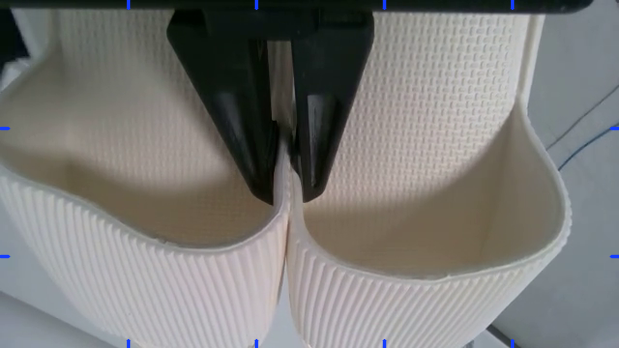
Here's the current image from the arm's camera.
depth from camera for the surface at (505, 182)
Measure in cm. 19.7 cm
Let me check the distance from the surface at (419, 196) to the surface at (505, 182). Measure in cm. 5.2 cm
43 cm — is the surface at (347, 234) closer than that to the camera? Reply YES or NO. YES
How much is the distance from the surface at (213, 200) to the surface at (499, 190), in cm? 17.8 cm
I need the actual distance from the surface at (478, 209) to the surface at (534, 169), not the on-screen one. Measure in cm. 4.2 cm
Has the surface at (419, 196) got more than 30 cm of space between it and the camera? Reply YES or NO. NO
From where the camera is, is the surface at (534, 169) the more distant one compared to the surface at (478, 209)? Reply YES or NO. NO
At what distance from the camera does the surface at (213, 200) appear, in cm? 18.9 cm
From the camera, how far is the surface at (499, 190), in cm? 19.9 cm
